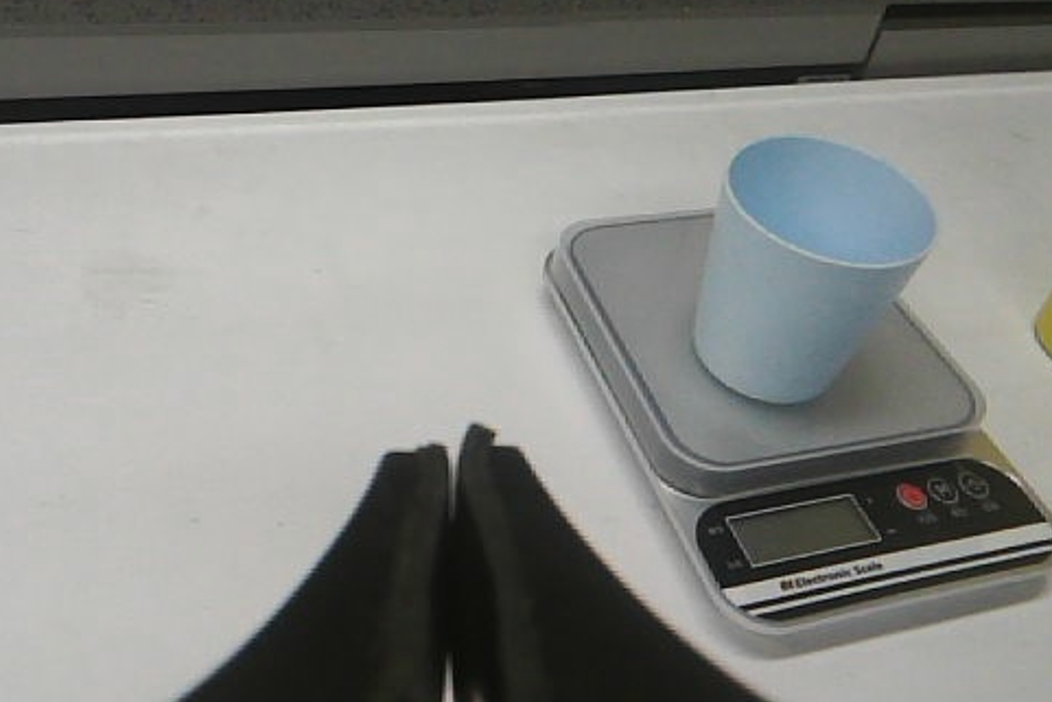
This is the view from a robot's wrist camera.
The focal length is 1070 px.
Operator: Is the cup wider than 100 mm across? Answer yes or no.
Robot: no
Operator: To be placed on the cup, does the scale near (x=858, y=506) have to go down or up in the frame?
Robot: up
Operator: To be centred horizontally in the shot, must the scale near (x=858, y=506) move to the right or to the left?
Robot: left
